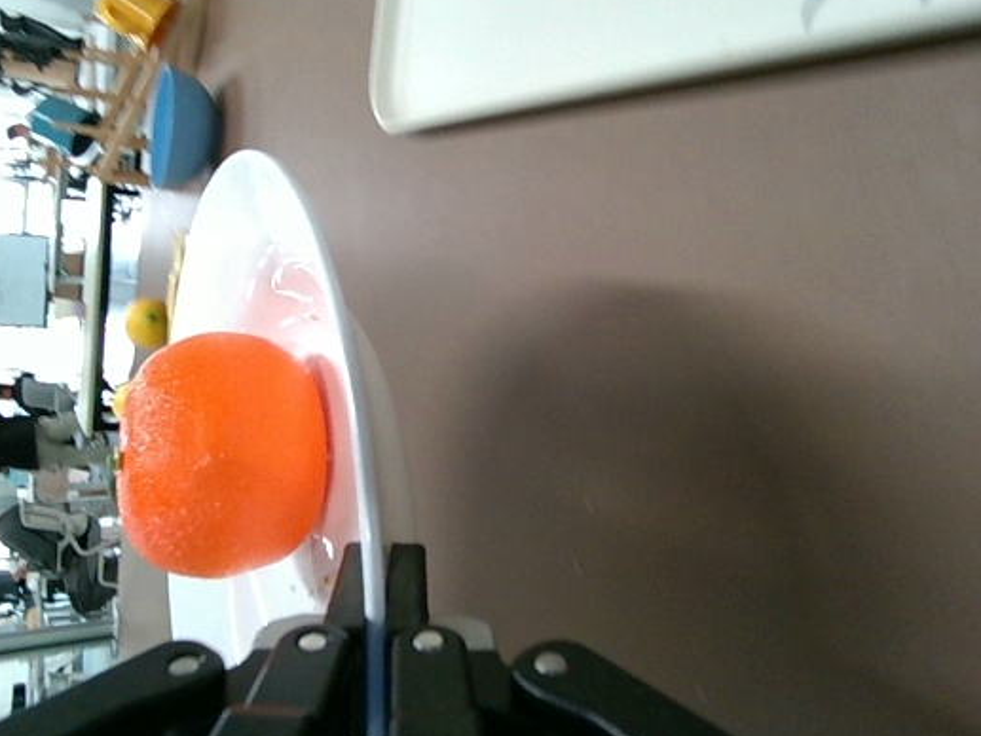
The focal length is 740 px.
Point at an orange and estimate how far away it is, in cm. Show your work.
Location: (221, 433)
Opposite edges: (222, 332), (222, 575)
Apparent span = 575 - 332 = 243 px
True span: about 7.0 cm
Distance from the camera = focal length * true span / apparent span = 740 * 7.0 / 243 = 21.3 cm
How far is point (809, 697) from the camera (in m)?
0.190
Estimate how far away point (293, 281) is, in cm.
24.5
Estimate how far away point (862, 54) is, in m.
0.186
